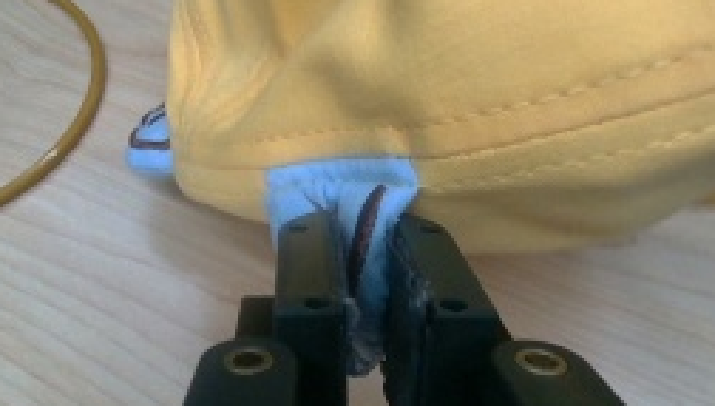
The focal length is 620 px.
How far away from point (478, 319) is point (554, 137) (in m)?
0.06

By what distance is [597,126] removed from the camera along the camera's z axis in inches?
4.65

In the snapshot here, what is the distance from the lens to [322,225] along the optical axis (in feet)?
0.35

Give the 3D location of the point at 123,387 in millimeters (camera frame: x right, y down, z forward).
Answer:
(-76, 60, 189)

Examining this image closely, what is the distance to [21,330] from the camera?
19.5 centimetres

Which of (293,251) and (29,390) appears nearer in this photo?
(293,251)

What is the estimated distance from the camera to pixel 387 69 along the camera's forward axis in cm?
12.4

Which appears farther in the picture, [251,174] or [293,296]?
[251,174]

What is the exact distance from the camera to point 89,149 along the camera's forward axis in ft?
0.79

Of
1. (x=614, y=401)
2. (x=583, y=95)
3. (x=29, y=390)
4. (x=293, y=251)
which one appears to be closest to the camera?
(x=614, y=401)

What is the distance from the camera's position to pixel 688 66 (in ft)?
0.37

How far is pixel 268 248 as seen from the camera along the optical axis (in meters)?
0.23

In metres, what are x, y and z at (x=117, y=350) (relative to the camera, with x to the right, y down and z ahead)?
(-0.080, 0.049, 0.196)

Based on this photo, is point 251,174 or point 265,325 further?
point 251,174

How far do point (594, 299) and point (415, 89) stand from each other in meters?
0.14

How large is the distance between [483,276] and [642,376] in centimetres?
6.2

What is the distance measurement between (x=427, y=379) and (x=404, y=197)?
0.140ft

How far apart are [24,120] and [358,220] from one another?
19.6cm

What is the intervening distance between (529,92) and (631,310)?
14.4 cm

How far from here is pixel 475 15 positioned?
0.388 ft

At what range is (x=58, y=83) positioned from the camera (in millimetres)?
259

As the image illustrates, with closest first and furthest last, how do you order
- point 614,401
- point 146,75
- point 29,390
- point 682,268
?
point 614,401 → point 29,390 → point 682,268 → point 146,75

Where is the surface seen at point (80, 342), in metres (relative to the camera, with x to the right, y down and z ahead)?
(-0.093, 0.046, 0.196)
